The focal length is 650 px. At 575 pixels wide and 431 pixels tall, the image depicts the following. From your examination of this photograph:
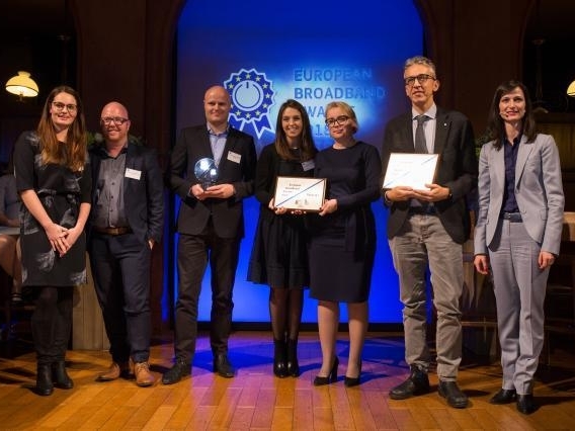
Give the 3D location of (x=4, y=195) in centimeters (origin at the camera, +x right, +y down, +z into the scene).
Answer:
(-231, -16, 533)

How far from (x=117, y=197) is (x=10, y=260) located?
181 centimetres

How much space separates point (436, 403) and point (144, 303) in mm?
1658

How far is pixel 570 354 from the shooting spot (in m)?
4.81

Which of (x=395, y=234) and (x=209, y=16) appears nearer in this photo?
(x=395, y=234)

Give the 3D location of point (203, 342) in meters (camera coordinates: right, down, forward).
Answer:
(-0.65, 0.99, 5.05)

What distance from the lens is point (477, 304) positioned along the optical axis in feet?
15.3

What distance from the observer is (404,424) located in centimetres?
286

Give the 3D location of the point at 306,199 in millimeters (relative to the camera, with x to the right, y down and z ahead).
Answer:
(103, -86, 3544)

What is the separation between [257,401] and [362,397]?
0.55 metres

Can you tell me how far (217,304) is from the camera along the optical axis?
153 inches

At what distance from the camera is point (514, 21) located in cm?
533

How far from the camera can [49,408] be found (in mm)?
3144

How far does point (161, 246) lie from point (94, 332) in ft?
3.11

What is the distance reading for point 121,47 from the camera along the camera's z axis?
532 cm

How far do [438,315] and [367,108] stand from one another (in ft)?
9.02

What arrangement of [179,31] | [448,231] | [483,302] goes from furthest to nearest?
[179,31]
[483,302]
[448,231]

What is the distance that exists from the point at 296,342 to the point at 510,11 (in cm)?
337

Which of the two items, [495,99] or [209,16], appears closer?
[495,99]

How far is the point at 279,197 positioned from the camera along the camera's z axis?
3.62 metres

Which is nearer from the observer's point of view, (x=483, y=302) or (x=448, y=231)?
(x=448, y=231)

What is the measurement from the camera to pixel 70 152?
11.4 ft

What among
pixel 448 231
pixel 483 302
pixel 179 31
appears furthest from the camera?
pixel 179 31
